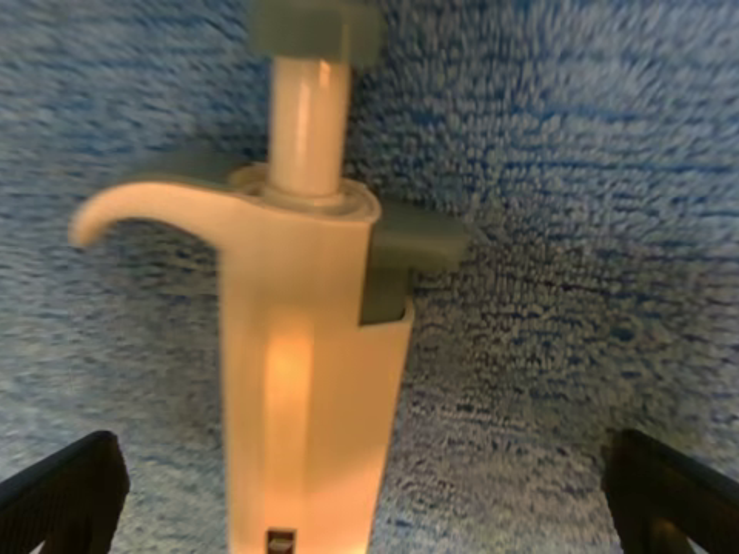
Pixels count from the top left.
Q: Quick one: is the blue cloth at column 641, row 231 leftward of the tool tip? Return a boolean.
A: false
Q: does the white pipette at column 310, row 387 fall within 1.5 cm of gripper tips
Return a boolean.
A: false
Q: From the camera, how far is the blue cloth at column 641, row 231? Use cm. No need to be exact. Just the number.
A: 8
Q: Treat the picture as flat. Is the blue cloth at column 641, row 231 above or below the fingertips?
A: above
